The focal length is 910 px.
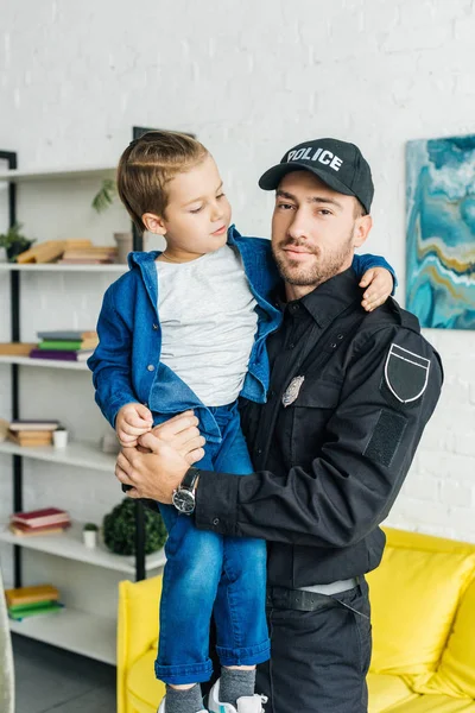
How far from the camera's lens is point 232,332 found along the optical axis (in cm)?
192

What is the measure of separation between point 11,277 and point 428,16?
8.29 ft

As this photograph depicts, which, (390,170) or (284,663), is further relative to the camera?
(390,170)

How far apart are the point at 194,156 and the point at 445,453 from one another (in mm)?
1917

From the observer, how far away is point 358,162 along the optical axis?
6.00 feet

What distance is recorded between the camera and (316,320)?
187 centimetres

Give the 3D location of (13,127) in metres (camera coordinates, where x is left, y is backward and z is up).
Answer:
(1.18, -4.79, 1.20)

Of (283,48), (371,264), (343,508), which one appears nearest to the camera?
(343,508)

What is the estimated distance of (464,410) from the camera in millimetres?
3342

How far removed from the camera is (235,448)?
73.0 inches

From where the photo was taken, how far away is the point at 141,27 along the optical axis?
4.21 m

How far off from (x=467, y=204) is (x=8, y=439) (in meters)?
2.57

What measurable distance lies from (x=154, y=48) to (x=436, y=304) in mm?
1830

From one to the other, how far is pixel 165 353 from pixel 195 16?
258cm

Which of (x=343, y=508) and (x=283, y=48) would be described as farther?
(x=283, y=48)

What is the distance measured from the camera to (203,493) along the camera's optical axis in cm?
172

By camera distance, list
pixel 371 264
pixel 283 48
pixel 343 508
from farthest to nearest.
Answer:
pixel 283 48 > pixel 371 264 > pixel 343 508

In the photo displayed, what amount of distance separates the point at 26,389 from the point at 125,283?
10.1ft

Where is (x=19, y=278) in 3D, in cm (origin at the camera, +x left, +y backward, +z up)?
(115, -479, 41)

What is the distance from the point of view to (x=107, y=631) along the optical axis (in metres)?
4.37

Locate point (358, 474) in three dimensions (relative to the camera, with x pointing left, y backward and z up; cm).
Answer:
(-22, -166, -22)

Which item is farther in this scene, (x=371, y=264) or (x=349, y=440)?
(x=371, y=264)

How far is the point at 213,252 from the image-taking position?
1998mm
